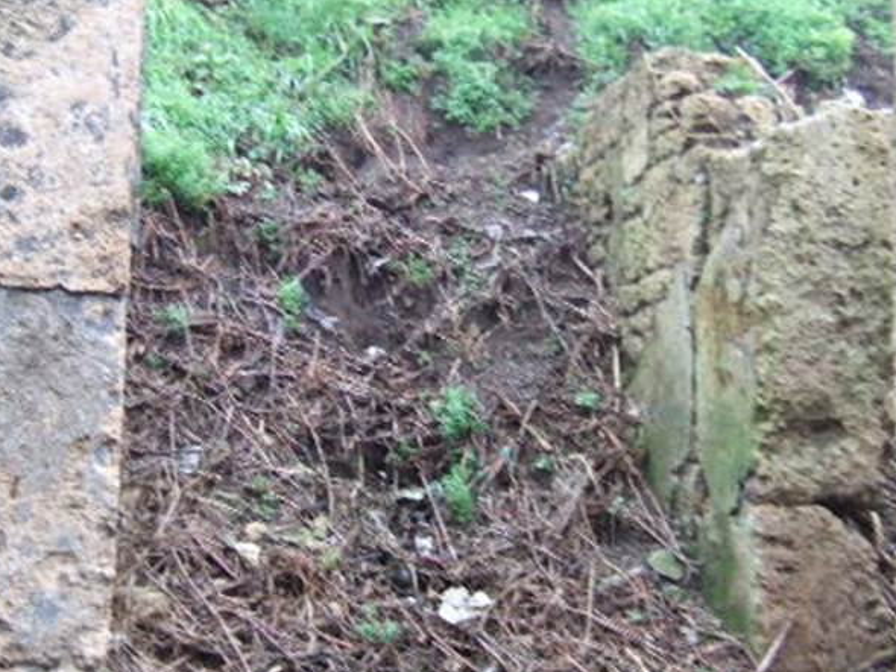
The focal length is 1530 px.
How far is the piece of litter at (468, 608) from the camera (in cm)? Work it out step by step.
Edges: (437, 604), (493, 604)
Real span ≈ 16.6 cm
Span in the image = 493 - 437 = 56 px
Depth = focal length · real span / span in the image = 1530 · 16.6 / 56 = 453.5 cm
